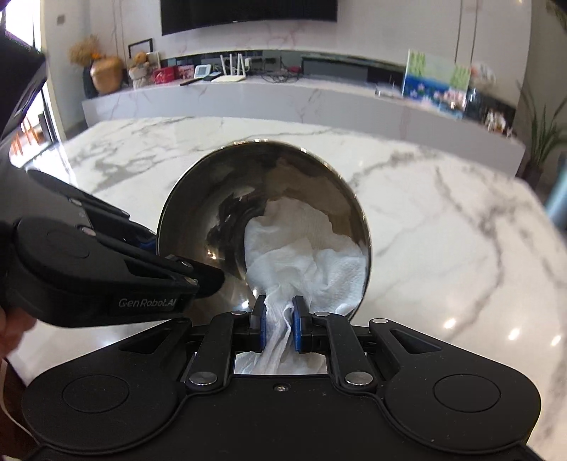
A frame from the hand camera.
Q: Tell me how far into the scene the point at [226, 353] sits, measured from the camera. Reply in plain English.
A: That's 6.8 cm.
Q: Please compare the point at [248, 301] and the point at [289, 51] and say which is nearer to the camera. Reply in plain English.
A: The closer one is the point at [248, 301].
Q: Identify the one closer to the camera: the point at [468, 185] or the point at [476, 327]. Reply in plain English.
A: Looks like the point at [476, 327].
Q: From where this photo was taken, how far away is the point at [391, 56]? Reply in plain English.
A: Depth: 115.7 cm.
Q: is the camera less than 6 cm away from the point at [287, 293]
Write 1 for yes and 0 for no.
A: 0
